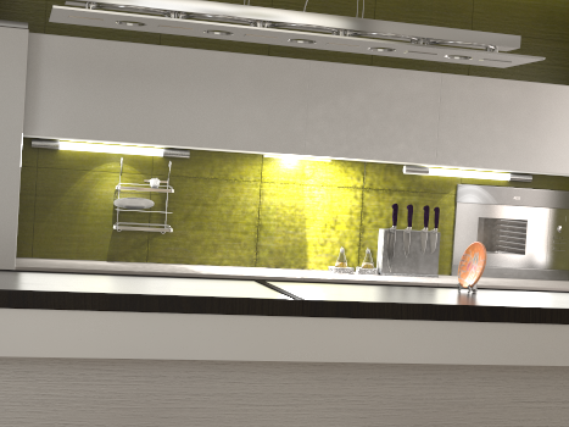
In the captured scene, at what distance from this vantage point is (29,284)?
3.39 metres

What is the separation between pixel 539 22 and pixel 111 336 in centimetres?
322

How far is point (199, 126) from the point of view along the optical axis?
4.79 meters

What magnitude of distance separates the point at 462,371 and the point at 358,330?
1.74 feet

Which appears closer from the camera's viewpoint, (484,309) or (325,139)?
(484,309)

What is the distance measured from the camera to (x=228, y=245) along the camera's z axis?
518 centimetres

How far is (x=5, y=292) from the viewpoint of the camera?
10.4 feet

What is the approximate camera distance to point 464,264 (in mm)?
4126

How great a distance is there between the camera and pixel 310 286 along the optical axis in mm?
3929

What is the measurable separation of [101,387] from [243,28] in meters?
1.23

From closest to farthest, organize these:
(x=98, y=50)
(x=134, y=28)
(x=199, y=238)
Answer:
(x=134, y=28)
(x=98, y=50)
(x=199, y=238)

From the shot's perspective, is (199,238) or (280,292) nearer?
(280,292)

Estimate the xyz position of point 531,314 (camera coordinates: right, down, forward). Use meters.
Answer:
(0.83, 0.34, 3.59)

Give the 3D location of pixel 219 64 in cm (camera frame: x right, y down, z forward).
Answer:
(-28, -66, 480)

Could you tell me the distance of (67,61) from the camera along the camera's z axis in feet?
15.2

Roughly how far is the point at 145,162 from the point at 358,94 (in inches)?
41.0

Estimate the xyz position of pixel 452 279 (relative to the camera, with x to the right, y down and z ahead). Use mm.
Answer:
(813, 321, 5197)

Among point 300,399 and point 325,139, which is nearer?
point 300,399

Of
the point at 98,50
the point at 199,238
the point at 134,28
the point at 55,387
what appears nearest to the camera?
the point at 55,387

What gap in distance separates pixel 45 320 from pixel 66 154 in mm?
1891

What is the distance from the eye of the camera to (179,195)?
512cm

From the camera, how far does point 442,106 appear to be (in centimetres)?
507

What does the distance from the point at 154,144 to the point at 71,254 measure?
676mm
